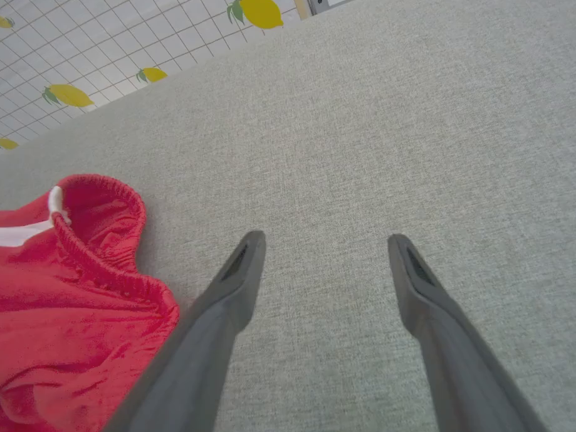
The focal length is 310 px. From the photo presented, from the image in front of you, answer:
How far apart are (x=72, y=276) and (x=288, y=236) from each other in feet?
0.373

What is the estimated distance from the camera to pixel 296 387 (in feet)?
0.434

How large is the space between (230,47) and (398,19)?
58.2 cm

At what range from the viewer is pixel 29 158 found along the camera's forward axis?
353 millimetres

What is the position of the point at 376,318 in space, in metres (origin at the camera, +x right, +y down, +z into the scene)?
(0.039, 0.045, 0.133)

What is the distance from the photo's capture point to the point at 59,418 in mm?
136

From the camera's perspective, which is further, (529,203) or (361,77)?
(361,77)

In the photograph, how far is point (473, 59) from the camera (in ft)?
0.623

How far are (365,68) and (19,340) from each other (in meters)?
0.255

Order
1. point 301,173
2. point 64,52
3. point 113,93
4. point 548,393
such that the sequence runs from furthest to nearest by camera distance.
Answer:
point 113,93 → point 64,52 → point 301,173 → point 548,393

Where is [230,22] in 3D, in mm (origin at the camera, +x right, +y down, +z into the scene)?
(-122, -423, 680)

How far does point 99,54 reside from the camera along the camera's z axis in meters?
0.740

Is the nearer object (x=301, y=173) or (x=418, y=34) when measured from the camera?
(x=301, y=173)

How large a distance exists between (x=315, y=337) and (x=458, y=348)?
8.3cm

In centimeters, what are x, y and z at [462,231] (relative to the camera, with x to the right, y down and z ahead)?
(8.2, 0.7, 13.8)

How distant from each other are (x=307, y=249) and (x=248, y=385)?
68 mm

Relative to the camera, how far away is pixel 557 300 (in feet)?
0.371

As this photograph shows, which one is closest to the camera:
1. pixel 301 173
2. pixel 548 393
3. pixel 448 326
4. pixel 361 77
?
pixel 448 326

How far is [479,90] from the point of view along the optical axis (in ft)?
0.575

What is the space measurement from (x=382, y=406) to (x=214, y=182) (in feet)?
0.516

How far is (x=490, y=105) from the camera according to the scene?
0.167 meters

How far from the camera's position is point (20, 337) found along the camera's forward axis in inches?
6.09

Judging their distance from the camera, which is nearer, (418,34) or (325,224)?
(325,224)
